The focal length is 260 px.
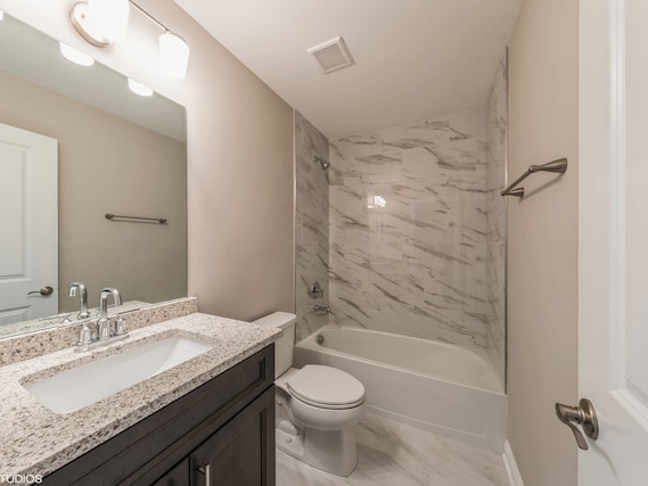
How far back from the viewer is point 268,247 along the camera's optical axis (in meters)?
1.93

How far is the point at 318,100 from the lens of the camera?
2092 millimetres

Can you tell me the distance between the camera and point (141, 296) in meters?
1.13

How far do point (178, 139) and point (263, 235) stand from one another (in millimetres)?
805

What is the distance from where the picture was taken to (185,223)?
131 centimetres

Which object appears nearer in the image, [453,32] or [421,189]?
[453,32]

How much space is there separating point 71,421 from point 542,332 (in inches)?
56.8

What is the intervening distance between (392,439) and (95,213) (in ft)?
6.69

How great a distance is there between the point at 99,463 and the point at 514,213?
186cm

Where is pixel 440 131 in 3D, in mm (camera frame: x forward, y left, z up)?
(2402, -1032, 1000)

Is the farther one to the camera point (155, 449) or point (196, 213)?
point (196, 213)

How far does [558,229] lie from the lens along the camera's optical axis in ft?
3.01

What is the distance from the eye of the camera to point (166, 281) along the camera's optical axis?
122 cm

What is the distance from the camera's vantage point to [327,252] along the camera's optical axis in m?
2.83

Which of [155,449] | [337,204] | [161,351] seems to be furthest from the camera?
[337,204]

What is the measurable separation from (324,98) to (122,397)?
7.02 feet

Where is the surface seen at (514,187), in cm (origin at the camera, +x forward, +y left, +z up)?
(133, -93, 27)

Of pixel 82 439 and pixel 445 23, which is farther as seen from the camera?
pixel 445 23

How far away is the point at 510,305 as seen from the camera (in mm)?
1567

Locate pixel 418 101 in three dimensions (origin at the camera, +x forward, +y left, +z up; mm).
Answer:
(2144, -750, 1133)

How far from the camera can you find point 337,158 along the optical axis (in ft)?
9.31

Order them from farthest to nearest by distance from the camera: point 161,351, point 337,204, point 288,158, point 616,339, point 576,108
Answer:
point 337,204, point 288,158, point 161,351, point 576,108, point 616,339

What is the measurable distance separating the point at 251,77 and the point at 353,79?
2.28ft
